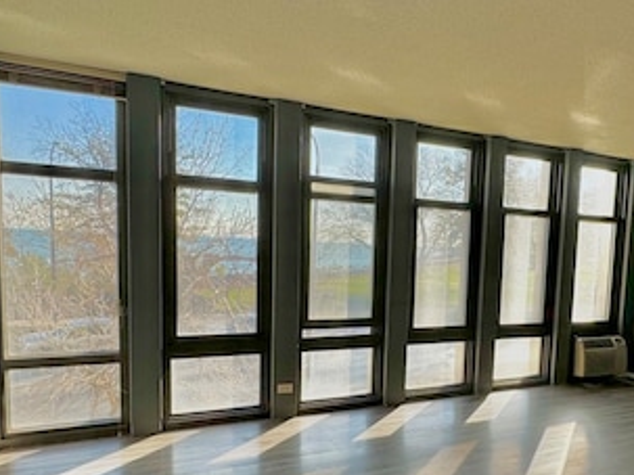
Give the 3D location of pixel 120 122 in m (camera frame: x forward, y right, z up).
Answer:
(4.44, -1.33, 0.79)

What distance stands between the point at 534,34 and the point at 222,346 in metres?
3.33

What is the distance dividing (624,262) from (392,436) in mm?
3861

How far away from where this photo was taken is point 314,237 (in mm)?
4798

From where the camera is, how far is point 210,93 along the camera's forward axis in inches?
180

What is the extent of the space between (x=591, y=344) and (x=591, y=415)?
1.29m

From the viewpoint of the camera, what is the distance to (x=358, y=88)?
13.3 feet

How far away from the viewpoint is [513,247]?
5435mm

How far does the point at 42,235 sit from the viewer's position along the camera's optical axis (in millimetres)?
4312

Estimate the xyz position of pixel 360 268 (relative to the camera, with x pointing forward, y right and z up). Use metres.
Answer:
(4.94, 0.46, -0.32)

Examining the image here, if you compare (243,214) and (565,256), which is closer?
(243,214)

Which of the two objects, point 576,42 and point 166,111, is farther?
point 166,111

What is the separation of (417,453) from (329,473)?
0.71m

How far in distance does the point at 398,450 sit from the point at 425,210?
239cm

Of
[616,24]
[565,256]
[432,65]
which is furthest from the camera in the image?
[565,256]

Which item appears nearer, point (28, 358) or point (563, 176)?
point (28, 358)

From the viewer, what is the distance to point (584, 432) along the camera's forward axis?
12.9 ft

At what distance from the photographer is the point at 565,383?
549 centimetres

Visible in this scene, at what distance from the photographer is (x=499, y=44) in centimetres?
289

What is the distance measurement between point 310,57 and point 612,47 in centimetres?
180

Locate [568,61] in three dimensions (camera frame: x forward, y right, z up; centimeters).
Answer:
(298, 152, 106)

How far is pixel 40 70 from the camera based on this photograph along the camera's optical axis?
431cm

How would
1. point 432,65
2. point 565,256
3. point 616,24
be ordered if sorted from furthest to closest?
point 565,256 > point 432,65 > point 616,24
